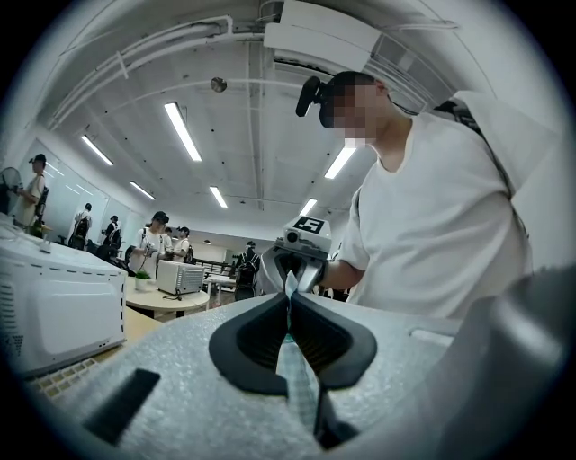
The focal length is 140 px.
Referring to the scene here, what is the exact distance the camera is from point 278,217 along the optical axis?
5711 millimetres

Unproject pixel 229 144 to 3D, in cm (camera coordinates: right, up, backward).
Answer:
(-139.3, 194.5, -277.7)

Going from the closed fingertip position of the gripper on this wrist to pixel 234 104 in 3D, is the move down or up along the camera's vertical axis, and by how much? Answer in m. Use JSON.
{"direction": "up", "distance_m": 2.264}

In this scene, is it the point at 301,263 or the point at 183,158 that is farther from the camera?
the point at 183,158

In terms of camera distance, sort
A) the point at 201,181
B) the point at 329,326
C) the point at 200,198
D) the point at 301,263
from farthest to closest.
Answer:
the point at 200,198 > the point at 201,181 > the point at 301,263 > the point at 329,326

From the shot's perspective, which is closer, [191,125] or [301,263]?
[301,263]

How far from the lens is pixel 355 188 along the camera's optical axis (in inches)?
143.88

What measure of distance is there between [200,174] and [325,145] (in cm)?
390.1

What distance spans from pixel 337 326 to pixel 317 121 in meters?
2.814

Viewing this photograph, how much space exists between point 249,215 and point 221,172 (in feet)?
7.098

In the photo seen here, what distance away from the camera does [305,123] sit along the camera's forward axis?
211.7 cm

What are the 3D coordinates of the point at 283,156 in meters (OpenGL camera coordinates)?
(-0.099, 1.635, -2.977)

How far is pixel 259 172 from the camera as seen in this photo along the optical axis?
3.432m

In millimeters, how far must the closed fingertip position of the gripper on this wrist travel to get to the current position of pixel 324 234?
151

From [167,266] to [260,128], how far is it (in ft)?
8.383

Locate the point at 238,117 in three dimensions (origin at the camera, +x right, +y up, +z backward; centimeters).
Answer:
(-96.9, 211.9, -212.6)

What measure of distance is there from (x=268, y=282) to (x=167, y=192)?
7008 millimetres

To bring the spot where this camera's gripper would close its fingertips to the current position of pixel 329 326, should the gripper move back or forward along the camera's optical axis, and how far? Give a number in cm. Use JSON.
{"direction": "back", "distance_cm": 4.7}

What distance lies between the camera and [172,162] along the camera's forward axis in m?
3.221

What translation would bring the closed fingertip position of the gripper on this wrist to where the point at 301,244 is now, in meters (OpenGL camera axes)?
(0.015, 0.021, -0.127)

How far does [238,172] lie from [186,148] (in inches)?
75.56

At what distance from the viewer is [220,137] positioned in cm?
259.7

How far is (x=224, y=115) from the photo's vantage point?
207.0cm

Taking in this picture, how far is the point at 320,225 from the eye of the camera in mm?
267

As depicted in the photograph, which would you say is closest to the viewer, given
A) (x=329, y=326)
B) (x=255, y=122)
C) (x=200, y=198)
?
(x=329, y=326)

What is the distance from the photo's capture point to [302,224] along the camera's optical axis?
0.270 metres

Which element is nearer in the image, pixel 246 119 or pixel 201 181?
pixel 246 119
